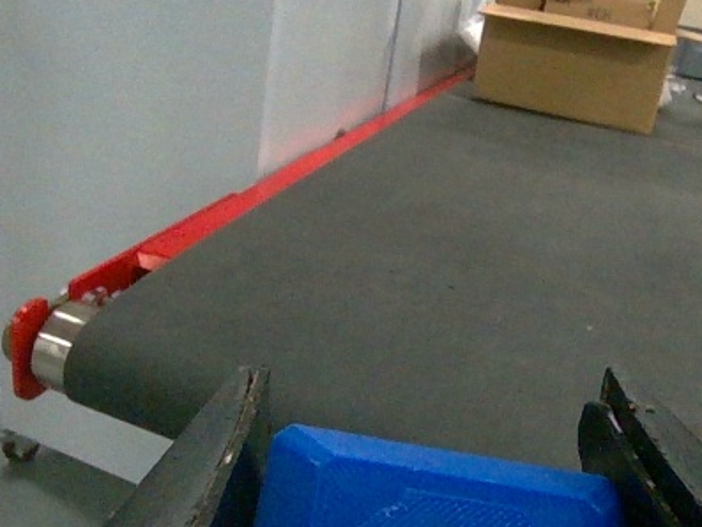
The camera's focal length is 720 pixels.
### At what distance from the camera does the surface at (618, 23) appear?
~1.678 meters

### Determine whether the surface at (495, 227) is positioned farther from the camera than the surface at (547, 191). Write 1 for yes and 0 for no.
0

### Is the surface at (227, 273) set back farther from the camera than the surface at (587, 183)? Write 1 for yes and 0 for no.
0

### From where the camera sits, does the surface at (405, 458) lie nearer than the surface at (382, 106)? Write 1 for yes and 0 for no.
1

